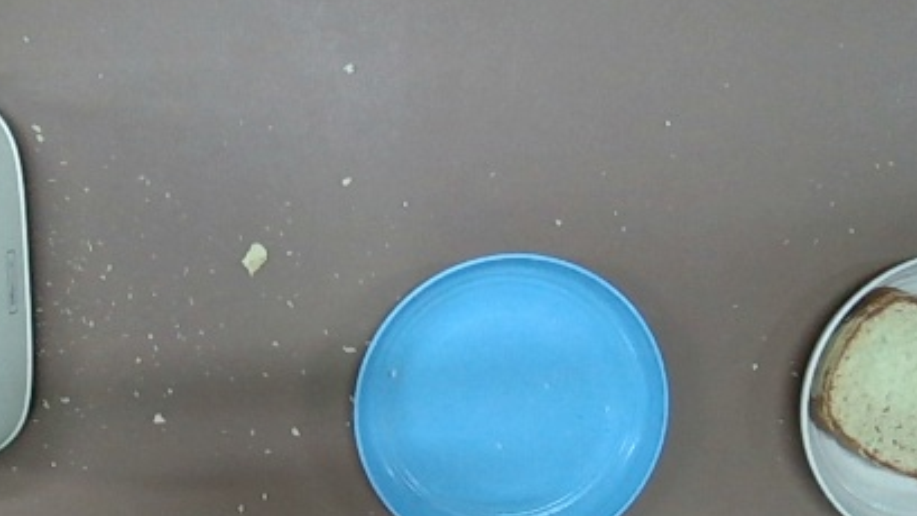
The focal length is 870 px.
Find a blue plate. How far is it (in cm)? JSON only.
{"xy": [510, 404], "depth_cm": 56.3}
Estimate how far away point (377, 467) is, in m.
0.556
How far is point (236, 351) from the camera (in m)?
0.561
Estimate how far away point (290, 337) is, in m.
0.560
